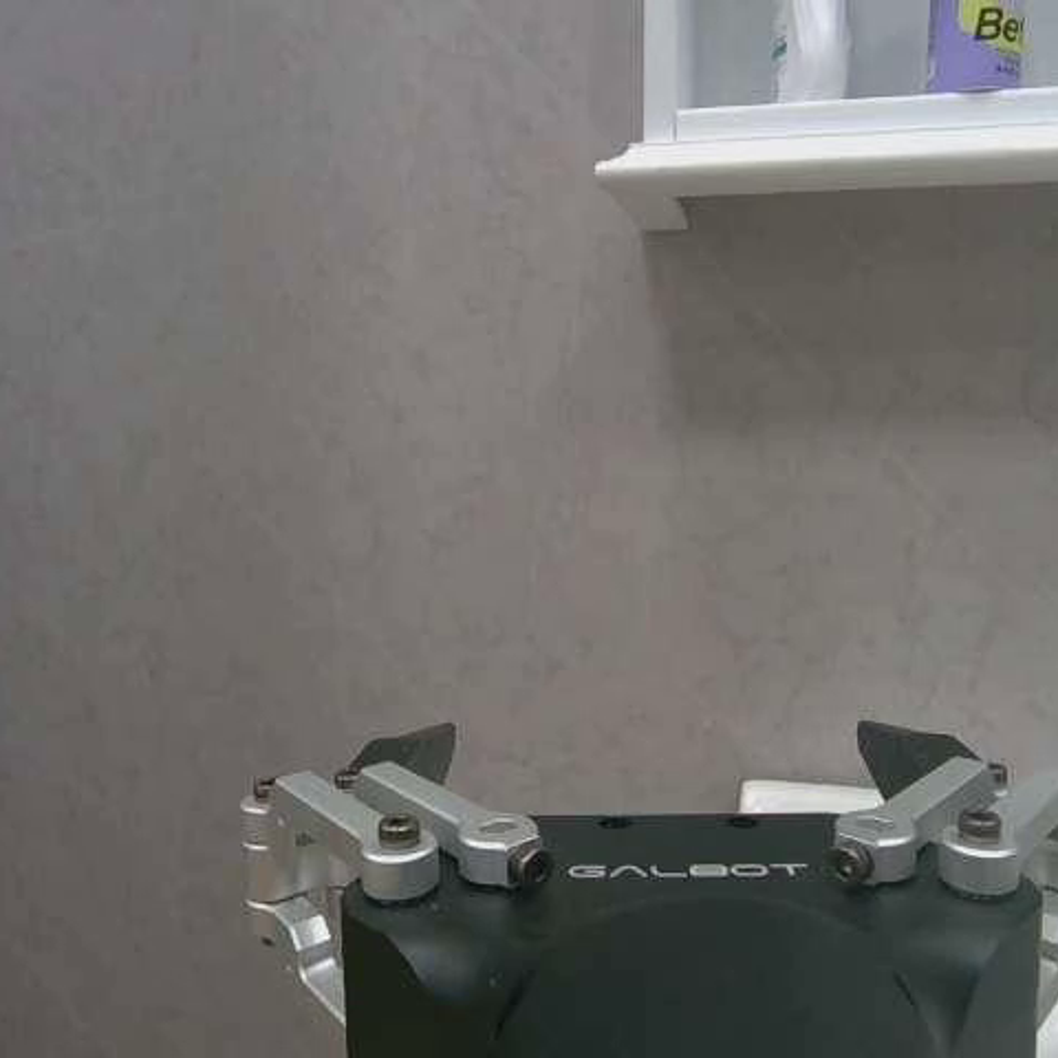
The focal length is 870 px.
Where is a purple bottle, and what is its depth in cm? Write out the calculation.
Pixel: (975, 34)
Opposite edges: (931, 46), (1021, 46)
Size in the image = 1021 − 931 = 90 px
Physical size ≈ 4.7 cm
Distance from the camera = focal length × physical size / size in the image = 870 × 4.7 / 90 = 45.4 cm
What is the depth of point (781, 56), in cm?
50.9
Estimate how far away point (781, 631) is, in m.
0.575
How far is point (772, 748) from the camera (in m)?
0.586
